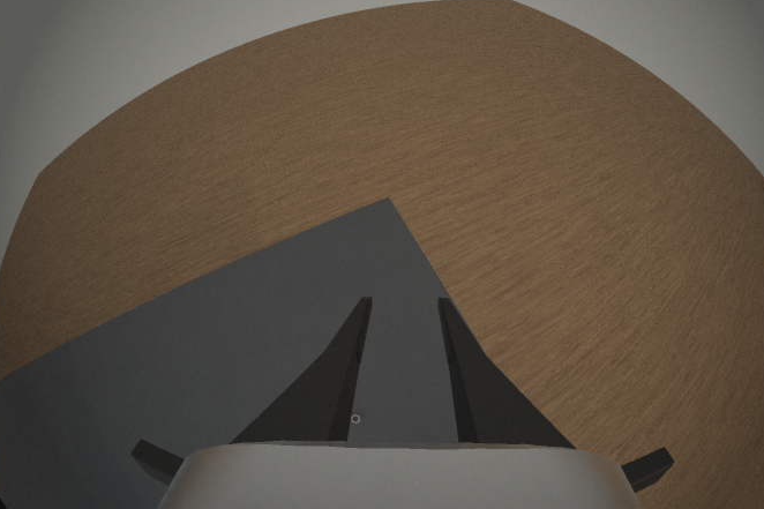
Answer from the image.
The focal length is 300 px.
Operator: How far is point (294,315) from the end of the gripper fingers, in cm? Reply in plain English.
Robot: Distance from the claw tips to point (294,315) is estimated at 28.5 cm.
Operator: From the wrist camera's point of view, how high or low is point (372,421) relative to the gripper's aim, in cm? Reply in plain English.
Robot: For the arm to point straight at point (372,421), its up/down shift in the gripper's own frame is 21.9 cm down.
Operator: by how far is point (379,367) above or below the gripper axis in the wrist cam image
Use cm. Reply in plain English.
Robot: Seen from the wrist camera, point (379,367) sits off the gripper axis vertically, at 17.8 cm down.
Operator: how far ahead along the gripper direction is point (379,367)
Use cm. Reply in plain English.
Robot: Projected onto the approach axis, the distance from the fingertips to point (379,367) comes to 15.4 cm.
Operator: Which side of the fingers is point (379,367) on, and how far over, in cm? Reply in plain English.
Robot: For the fingers to line up with point (379,367), the hand should shift 3.0 cm to the left.
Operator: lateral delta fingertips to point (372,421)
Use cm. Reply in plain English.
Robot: Centering the tool tip on point (372,421) calls for a sideways translation of 3.6 cm to the left.
